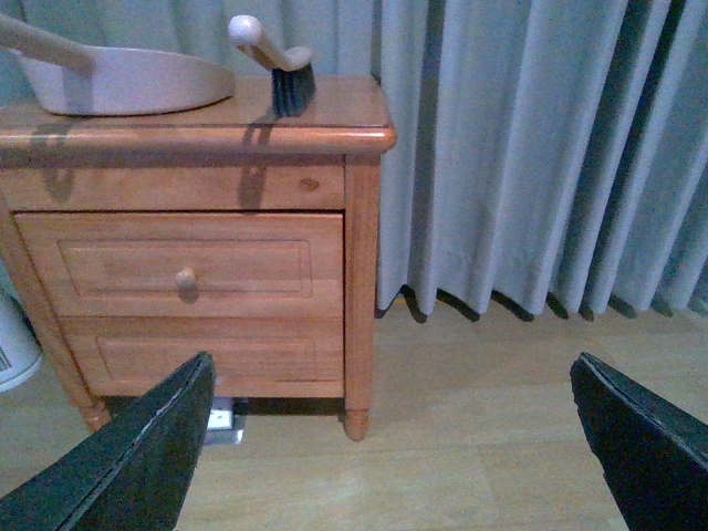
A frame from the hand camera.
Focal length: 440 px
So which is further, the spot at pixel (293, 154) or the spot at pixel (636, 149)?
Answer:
The spot at pixel (636, 149).
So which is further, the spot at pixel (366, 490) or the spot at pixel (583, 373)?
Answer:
The spot at pixel (366, 490).
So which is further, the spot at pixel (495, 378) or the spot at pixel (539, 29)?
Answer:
The spot at pixel (495, 378).
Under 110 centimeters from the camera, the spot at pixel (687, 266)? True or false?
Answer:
True.
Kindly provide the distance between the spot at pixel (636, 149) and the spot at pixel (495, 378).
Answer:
49.5 centimeters.
